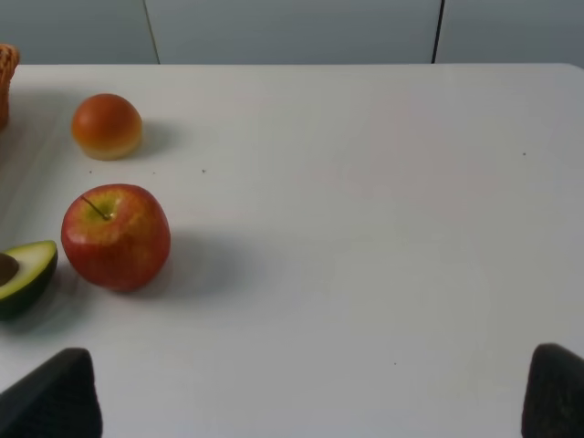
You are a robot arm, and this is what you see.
The depth of the apple is 40.2 cm.
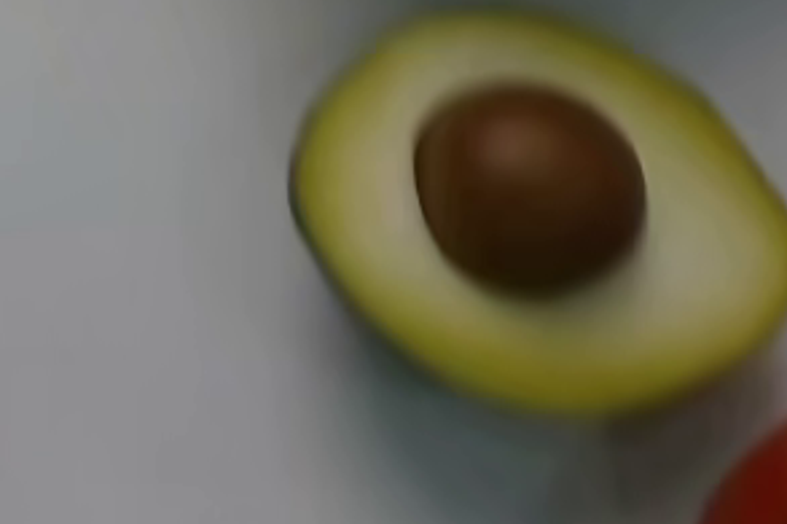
The depth of the avocado at (530, 205) is 25.5 cm.
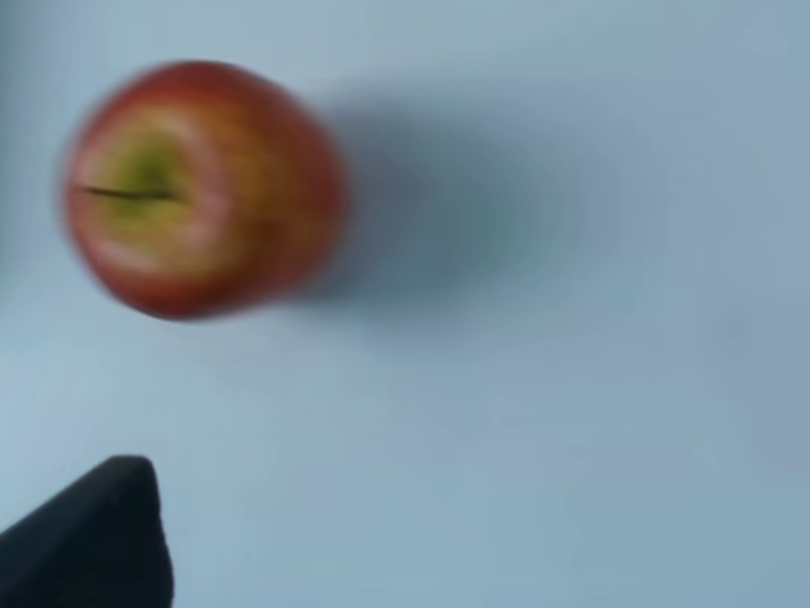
The depth of the apple is 25.4 cm.
